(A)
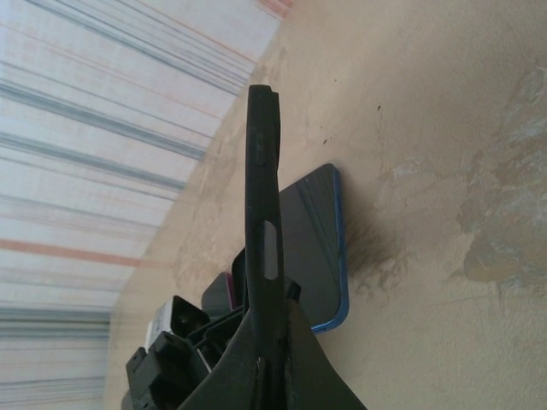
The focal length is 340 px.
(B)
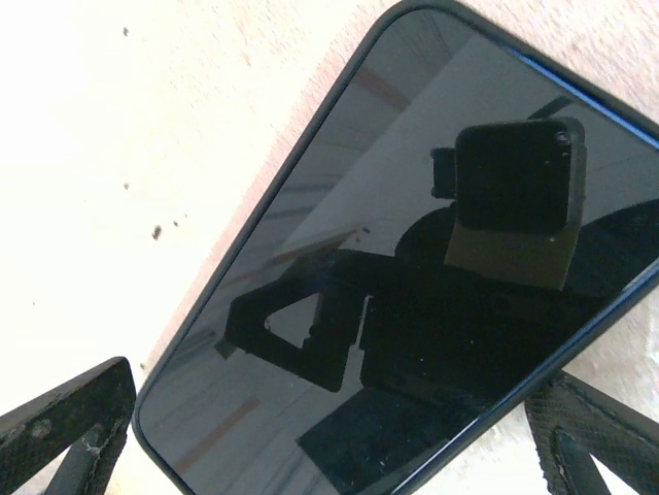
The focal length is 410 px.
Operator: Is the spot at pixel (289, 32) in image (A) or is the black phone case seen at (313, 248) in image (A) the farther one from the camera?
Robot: The spot at pixel (289, 32) in image (A)
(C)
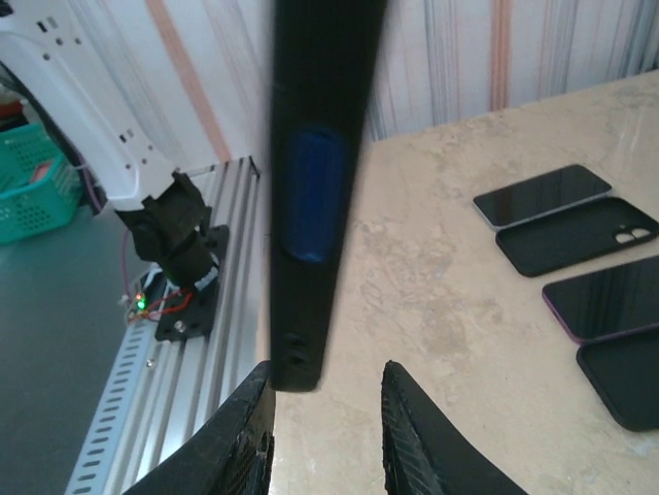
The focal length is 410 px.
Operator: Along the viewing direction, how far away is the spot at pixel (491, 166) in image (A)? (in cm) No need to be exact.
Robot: 18 cm
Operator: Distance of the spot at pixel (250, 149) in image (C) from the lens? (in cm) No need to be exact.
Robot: 78 cm
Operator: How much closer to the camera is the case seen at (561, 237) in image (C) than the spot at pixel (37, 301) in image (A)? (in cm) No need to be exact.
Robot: 37 cm
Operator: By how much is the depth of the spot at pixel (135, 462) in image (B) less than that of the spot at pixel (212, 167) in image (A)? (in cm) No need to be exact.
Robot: 38 cm
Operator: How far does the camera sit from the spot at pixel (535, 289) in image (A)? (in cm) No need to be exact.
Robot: 15 cm
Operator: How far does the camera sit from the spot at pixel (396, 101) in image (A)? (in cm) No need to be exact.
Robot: 25 cm
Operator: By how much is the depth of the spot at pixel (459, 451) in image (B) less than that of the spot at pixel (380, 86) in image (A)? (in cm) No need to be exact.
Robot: 17 cm
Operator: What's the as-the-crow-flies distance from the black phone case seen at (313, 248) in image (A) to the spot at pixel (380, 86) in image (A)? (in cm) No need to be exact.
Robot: 14 cm
